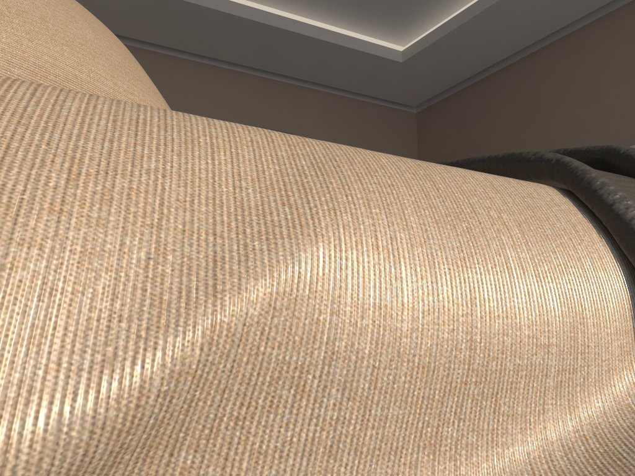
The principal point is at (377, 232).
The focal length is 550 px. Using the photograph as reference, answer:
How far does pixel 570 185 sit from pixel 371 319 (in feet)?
0.81

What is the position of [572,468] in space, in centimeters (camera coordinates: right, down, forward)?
(10, 13, 29)

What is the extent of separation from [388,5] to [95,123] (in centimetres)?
361

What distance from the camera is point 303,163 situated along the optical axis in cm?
30

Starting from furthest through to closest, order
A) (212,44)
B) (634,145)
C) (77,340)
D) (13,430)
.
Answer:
1. (212,44)
2. (634,145)
3. (77,340)
4. (13,430)

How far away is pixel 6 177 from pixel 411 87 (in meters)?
4.23

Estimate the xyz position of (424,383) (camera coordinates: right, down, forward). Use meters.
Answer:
(0.02, 0.08, 0.27)

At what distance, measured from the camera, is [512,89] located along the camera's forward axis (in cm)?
390

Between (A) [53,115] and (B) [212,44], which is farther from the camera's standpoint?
(B) [212,44]

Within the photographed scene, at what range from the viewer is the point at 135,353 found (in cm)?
19

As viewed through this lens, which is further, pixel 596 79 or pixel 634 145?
pixel 596 79

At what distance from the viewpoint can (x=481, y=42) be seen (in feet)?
12.1

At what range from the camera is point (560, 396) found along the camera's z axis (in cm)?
32

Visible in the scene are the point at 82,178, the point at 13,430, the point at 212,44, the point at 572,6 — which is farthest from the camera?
the point at 212,44

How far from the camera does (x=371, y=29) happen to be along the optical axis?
3.81 metres

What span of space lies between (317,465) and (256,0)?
368cm

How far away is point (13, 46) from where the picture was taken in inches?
20.7

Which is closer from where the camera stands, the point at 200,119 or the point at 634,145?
the point at 200,119

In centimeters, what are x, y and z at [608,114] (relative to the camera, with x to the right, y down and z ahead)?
(140, -71, 330)

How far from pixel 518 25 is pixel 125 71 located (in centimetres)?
326

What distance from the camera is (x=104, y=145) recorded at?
24 centimetres

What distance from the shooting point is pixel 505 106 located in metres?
3.93

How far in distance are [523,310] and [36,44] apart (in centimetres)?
55
